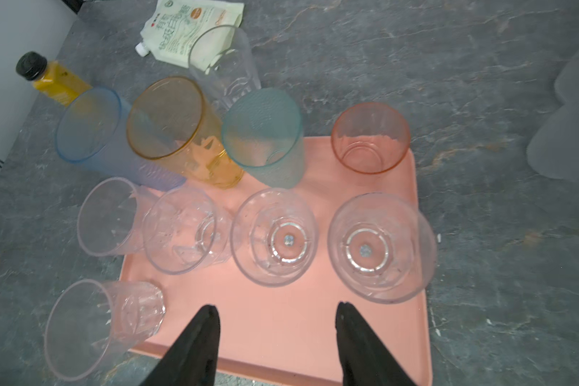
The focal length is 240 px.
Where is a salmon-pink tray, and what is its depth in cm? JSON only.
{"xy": [277, 344], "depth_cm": 27.6}
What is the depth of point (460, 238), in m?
0.266
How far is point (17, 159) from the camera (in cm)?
48.1
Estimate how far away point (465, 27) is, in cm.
33.5
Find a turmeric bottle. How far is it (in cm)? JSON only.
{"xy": [52, 78], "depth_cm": 39.2}
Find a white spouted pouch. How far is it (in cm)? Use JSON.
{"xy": [186, 16], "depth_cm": 46.7}
